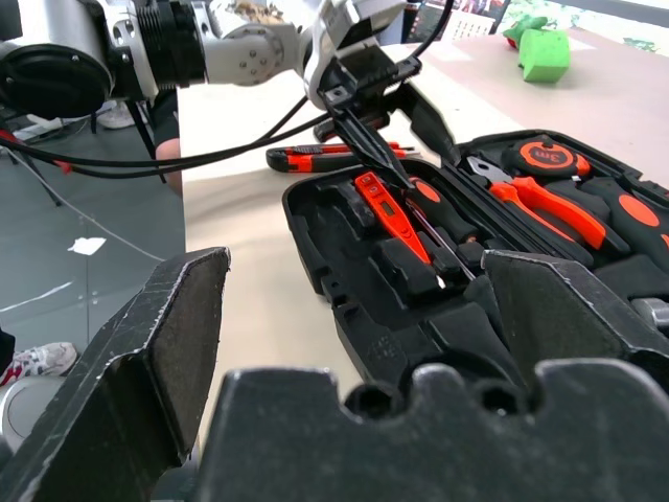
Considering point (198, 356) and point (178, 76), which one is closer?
point (198, 356)

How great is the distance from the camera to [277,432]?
0.04 m

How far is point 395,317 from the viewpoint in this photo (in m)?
0.26

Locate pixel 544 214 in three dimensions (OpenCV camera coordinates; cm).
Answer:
(16.3, -2.5, 31.0)

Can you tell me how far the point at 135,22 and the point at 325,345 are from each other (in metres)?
0.24

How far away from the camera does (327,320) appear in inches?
10.55

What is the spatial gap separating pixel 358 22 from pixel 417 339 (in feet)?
0.62

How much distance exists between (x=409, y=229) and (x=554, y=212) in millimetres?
112

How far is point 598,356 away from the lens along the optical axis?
62mm

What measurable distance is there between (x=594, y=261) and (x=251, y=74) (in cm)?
28.1

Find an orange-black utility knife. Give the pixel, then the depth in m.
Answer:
(323, 157), 0.394 m

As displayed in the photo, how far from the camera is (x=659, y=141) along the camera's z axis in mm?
447

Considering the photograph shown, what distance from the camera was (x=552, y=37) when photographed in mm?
569

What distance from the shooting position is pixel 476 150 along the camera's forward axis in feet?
1.25

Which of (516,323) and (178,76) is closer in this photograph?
(516,323)

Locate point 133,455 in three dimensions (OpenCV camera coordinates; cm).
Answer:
(-2.8, 3.0, 5.9)

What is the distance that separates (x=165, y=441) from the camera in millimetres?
65

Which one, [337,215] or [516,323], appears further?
[337,215]
